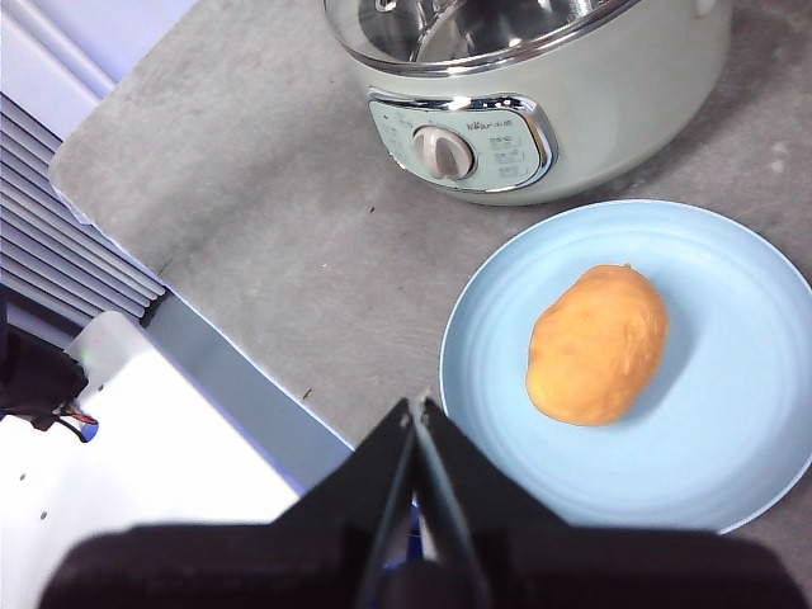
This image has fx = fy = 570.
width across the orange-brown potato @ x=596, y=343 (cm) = 6.2
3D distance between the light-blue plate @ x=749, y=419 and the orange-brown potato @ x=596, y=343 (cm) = 8.9
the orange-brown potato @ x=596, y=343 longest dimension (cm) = 8.9
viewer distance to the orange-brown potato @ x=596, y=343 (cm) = 28.2
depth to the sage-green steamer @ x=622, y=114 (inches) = 12.7
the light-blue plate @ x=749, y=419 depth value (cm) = 29.2
